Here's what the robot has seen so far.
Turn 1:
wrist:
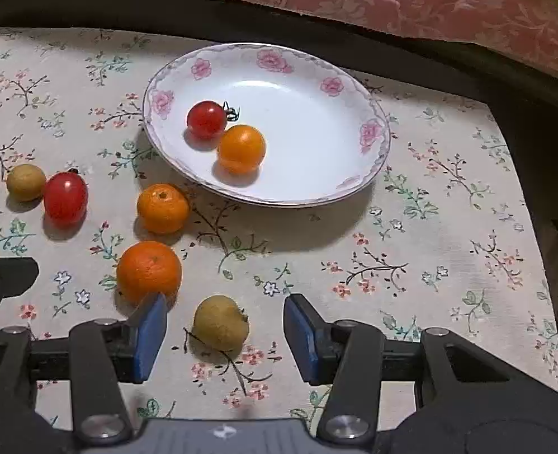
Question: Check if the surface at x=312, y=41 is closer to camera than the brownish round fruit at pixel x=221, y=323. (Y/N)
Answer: N.

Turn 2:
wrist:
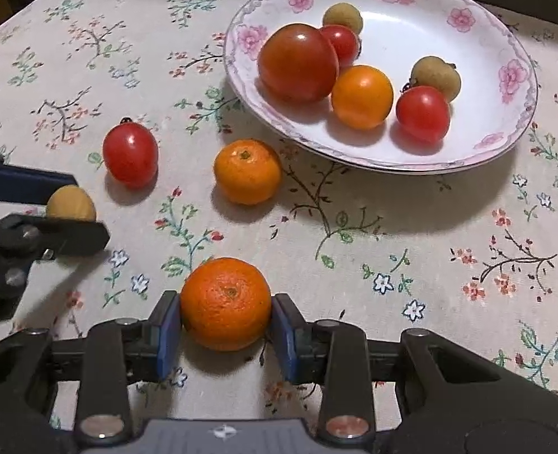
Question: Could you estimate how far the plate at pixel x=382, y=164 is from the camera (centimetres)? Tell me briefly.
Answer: I'd say 17.1cm.

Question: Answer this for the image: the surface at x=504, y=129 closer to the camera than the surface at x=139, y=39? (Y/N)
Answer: Y.

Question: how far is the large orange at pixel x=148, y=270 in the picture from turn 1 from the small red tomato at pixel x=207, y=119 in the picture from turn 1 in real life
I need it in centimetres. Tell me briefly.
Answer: It comes to 12.7cm.

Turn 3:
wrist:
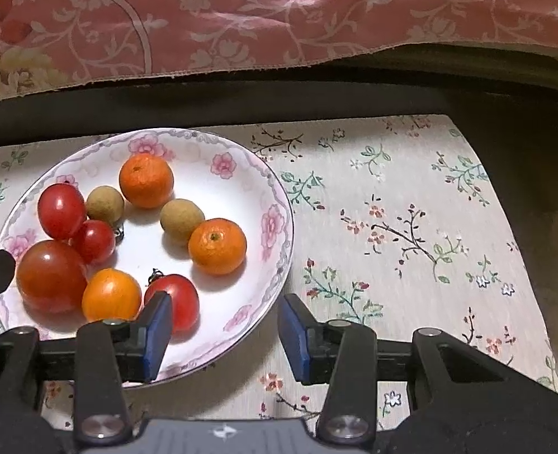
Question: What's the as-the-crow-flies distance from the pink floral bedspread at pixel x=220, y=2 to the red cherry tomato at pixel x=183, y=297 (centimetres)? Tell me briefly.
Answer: approx 19.9cm

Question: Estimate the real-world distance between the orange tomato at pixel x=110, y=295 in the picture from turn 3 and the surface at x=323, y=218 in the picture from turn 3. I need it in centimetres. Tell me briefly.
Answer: Approximately 14.2cm.

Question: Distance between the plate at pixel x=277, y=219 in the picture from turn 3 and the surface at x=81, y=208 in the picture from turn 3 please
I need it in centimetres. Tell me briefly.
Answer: About 11.2cm apart.

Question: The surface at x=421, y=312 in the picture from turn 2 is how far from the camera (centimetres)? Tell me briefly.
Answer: 17.5cm.

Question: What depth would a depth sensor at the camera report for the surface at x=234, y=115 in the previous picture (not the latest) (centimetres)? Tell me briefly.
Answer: Around 23.6cm.

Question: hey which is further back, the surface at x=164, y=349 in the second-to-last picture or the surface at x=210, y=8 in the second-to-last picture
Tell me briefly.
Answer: Probably the surface at x=210, y=8 in the second-to-last picture.

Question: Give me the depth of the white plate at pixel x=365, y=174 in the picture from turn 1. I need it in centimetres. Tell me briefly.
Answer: The white plate at pixel x=365, y=174 in the picture from turn 1 sits about 27.7cm away.

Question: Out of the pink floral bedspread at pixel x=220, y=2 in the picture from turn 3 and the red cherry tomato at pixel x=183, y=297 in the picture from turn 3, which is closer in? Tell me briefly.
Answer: The red cherry tomato is nearer the lens.

